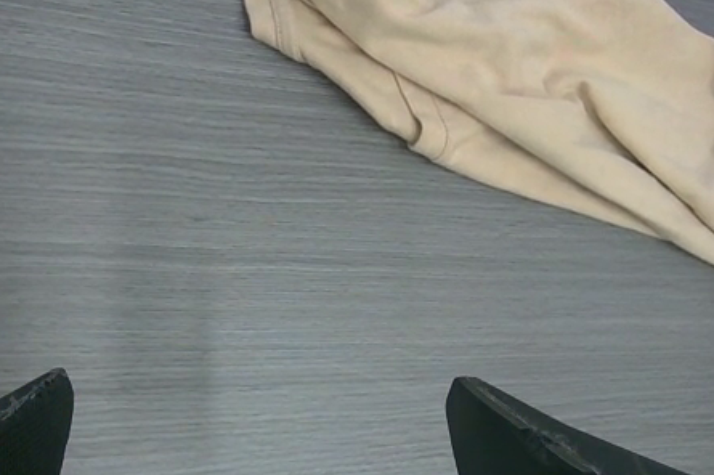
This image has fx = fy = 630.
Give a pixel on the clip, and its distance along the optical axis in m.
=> This photo doesn't show any clip.
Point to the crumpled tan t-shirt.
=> <535, 73>
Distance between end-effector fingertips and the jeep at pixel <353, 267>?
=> I can't find the jeep in this picture.
